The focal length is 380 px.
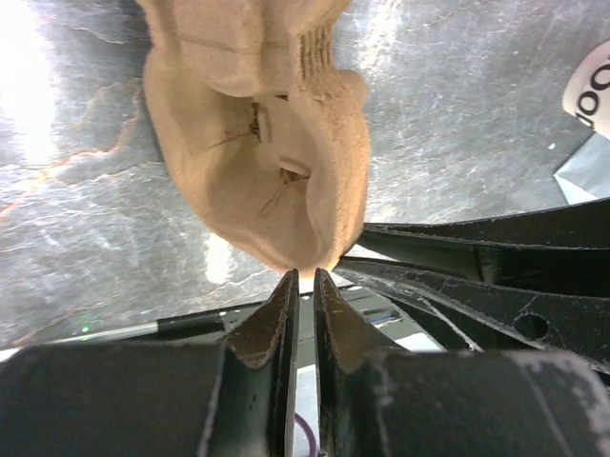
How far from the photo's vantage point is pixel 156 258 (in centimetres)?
23.9

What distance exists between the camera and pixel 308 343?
37.9 cm

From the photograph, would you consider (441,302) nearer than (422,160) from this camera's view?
Yes

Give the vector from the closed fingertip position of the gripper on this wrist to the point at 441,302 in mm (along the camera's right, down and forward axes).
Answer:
(50, 8, -11)

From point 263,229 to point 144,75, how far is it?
0.087 metres

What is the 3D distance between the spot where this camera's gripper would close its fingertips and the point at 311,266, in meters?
0.016

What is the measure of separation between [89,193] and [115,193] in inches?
0.50

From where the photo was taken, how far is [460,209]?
1.165 feet

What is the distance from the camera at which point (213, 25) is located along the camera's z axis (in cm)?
12.0

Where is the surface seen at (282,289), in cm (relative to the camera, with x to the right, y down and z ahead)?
(-0.9, 1.9, 12.0)

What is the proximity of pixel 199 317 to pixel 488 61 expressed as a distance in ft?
0.923

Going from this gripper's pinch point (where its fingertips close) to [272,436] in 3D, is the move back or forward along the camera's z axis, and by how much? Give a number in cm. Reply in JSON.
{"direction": "back", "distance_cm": 7.4}

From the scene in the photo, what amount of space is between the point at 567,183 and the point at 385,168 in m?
0.233

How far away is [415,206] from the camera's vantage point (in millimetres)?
321

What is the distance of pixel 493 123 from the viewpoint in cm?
29.7

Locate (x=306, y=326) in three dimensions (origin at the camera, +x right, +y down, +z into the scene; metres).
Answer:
(-0.004, 0.092, 0.357)

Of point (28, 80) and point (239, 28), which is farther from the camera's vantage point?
point (28, 80)

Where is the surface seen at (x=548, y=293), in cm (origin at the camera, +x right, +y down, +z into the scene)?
(7.4, 2.0, 11.4)

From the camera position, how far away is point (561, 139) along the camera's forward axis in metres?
0.355

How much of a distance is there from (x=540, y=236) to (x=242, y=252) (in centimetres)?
19.1

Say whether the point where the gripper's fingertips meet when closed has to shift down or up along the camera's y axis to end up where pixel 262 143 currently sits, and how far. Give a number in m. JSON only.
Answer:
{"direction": "up", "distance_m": 0.062}

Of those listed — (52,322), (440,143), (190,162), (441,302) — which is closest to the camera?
(441,302)

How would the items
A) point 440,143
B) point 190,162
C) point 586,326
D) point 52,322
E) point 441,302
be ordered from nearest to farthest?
1. point 586,326
2. point 441,302
3. point 190,162
4. point 52,322
5. point 440,143

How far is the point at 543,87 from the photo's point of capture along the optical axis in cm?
29.6

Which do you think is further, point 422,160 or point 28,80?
point 422,160

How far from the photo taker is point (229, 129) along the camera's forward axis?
18.6 cm

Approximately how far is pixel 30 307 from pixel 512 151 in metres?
0.384
